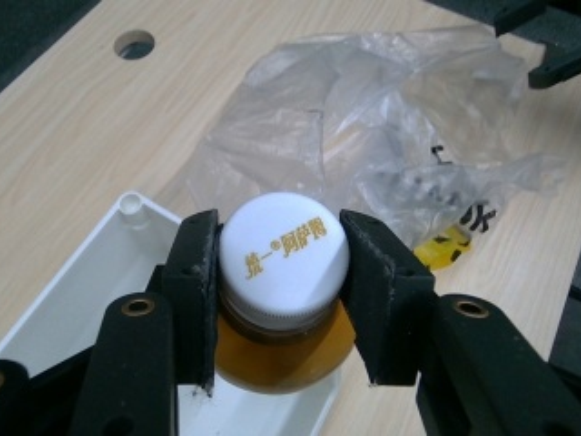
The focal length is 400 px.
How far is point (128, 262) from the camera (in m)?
0.35
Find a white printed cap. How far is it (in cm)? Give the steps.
Pixel: (284, 249)
Edge pixels: (284, 193), (284, 329)
Apparent span = 329 − 193 = 136 px
True span ≈ 3.3 cm
Distance from the camera = focal length × true span ÷ apparent span = 400 × 3.3 ÷ 136 = 9.7 cm
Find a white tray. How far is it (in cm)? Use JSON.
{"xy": [104, 273], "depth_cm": 32.0}
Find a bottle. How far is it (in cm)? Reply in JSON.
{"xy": [285, 331], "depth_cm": 9.3}
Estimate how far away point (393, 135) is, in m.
0.32
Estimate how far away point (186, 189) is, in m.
0.39
